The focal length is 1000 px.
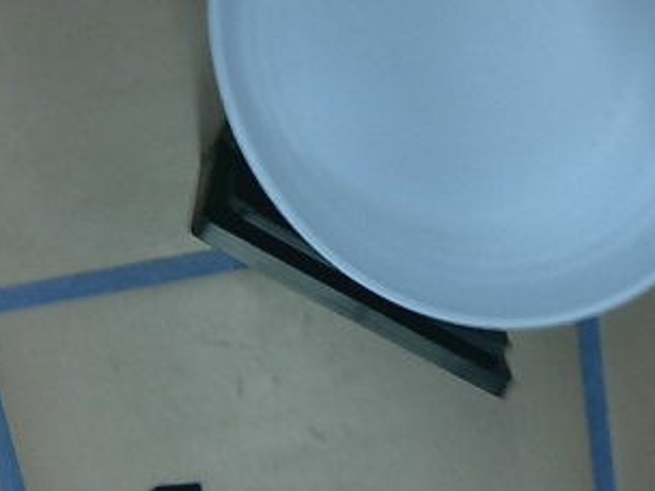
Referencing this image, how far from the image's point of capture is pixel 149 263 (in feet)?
1.206

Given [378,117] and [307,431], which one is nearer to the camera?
[378,117]

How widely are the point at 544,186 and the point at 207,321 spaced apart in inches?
5.15

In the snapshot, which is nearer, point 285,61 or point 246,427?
point 285,61

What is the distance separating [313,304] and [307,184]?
61mm

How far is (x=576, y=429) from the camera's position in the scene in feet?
1.286

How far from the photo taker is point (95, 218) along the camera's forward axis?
363mm

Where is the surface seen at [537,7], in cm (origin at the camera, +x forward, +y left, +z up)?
(32.5, -7.0, 8.0)

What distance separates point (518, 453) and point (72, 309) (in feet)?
0.577

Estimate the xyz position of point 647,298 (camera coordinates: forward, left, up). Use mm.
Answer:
(368, -119, -20)

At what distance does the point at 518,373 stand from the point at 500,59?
124mm

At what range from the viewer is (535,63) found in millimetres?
331

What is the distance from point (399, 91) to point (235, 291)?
9.7 cm

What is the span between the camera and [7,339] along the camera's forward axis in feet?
1.207

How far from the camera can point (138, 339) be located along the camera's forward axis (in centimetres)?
37.3

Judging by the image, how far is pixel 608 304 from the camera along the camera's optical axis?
1.066 feet

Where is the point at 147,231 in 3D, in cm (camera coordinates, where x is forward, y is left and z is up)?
(36.6, 6.4, 0.5)

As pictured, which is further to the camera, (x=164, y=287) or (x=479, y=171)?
(x=164, y=287)

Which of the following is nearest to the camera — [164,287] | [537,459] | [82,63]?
[82,63]

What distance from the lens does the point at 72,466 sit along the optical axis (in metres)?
0.385

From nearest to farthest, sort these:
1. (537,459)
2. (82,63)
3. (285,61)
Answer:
(285,61)
(82,63)
(537,459)

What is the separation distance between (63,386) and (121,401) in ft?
0.069

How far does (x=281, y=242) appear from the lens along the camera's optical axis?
0.343 metres
